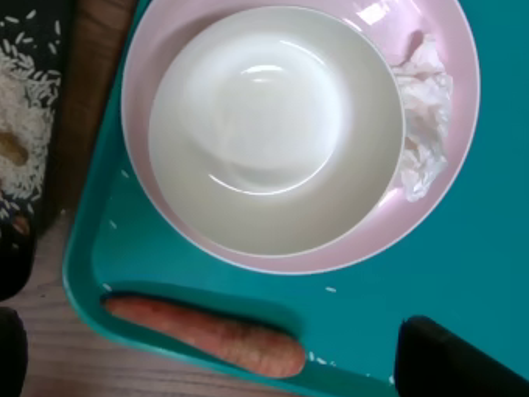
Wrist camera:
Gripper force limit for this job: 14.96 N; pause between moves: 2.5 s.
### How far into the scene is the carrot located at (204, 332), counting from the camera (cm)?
29.5

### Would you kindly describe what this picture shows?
A teal tray on a wooden surface holds a white bowl nested in a pink dish with a crumpled white piece of material, along with a carrot and scattered grains, while a dark container of rice-like grains sits to the left.

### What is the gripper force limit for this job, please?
The gripper force limit is 14.96 N.

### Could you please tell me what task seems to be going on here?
Handling or sorting items on a tray

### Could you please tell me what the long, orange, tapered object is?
It is a carrot.

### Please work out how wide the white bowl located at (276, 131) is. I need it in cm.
12.6

